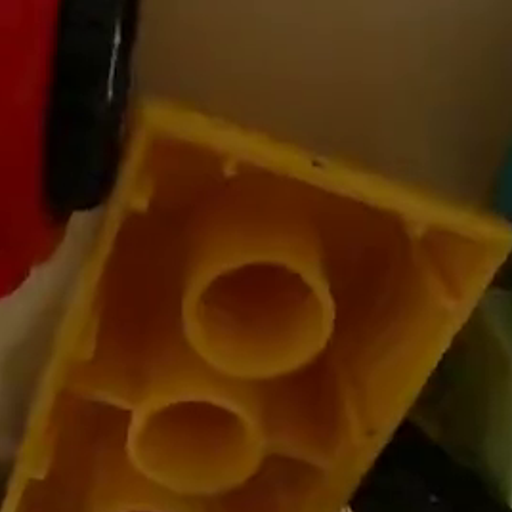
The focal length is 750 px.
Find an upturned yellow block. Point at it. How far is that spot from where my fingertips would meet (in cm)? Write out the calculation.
Where the fingertips would meet: at (169, 444), depth ≈ 9.5 cm
Upturned yellow block: at (197, 442), depth ≈ 8.1 cm
Ahead = object depth − fingertip depth = 8.1 − 9.5 = -1.4 cm
Right of the fingertips ≈ 0.3 cm
Down from the fingertips ≈ -0.5 cm
Total distance = √(ahead² + right² + down²) = √((-1.4)² + 0.3² + (-0.5)²) = 1.5 cm
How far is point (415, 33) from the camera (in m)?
0.079
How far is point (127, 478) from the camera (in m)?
0.084
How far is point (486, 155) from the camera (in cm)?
8.4
